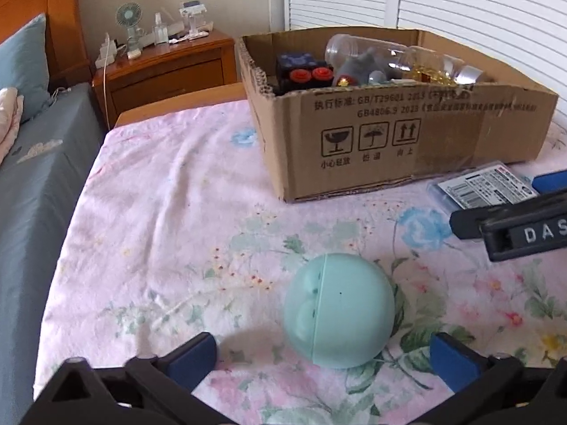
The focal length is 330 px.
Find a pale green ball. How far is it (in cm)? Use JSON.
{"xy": [338, 309], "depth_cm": 14.0}
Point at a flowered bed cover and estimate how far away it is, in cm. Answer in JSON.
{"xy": [159, 235], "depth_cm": 20.1}
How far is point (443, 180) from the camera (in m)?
0.222
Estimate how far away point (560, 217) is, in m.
0.109
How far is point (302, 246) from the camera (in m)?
0.194
